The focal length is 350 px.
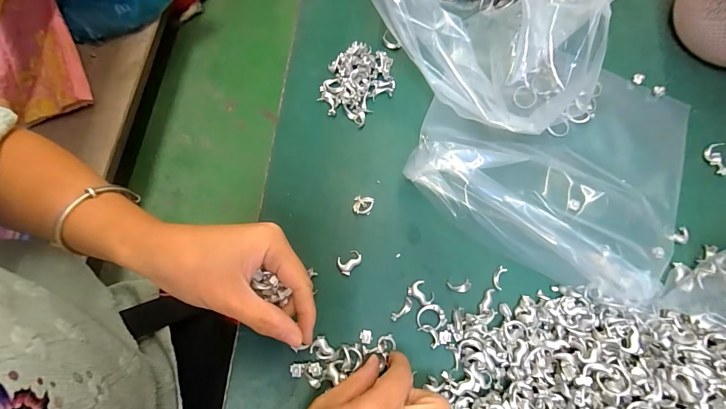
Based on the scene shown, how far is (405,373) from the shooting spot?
22.4 centimetres

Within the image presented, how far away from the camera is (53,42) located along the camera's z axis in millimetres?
841

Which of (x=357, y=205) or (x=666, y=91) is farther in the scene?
(x=666, y=91)

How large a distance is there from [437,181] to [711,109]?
284 millimetres

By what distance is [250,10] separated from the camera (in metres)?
1.202

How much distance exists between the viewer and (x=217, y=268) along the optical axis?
209mm

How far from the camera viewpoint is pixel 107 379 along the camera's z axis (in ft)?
0.776

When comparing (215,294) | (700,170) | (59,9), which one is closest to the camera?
(215,294)

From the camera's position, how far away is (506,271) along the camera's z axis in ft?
0.936

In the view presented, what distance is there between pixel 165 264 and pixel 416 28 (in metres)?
0.250

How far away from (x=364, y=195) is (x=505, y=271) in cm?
13.1

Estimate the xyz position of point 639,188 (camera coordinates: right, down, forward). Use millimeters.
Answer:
(236, -14, 298)

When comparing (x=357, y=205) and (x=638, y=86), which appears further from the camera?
(x=638, y=86)

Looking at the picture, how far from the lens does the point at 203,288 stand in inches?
8.14

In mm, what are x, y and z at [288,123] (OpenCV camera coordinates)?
(-68, -74, 318)

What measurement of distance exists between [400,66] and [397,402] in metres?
0.281

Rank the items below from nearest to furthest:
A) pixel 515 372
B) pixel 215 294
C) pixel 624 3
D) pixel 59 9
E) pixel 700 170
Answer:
pixel 215 294 → pixel 515 372 → pixel 700 170 → pixel 624 3 → pixel 59 9

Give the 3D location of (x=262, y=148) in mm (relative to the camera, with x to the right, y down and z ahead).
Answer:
(-320, -178, 1113)

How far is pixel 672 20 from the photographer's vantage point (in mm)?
352

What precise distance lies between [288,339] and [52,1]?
1088mm

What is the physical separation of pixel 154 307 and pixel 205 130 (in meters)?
0.859

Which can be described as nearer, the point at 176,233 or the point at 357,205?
the point at 176,233

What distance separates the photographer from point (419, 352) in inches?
10.54
